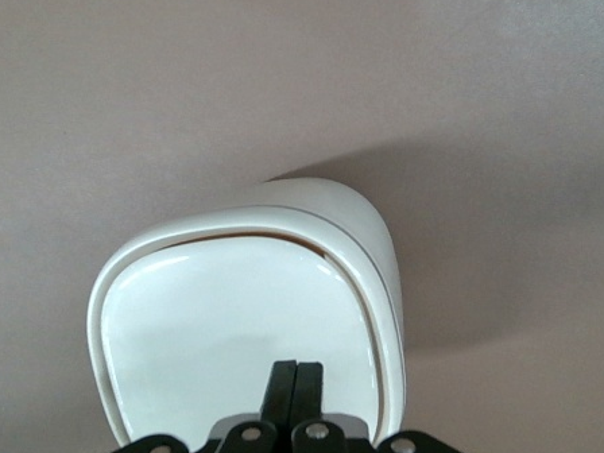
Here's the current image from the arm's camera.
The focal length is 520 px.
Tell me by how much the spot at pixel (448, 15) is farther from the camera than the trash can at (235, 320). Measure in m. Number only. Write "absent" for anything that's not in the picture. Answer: 0.08
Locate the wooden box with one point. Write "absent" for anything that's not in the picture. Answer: absent
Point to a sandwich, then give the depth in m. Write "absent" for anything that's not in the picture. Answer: absent
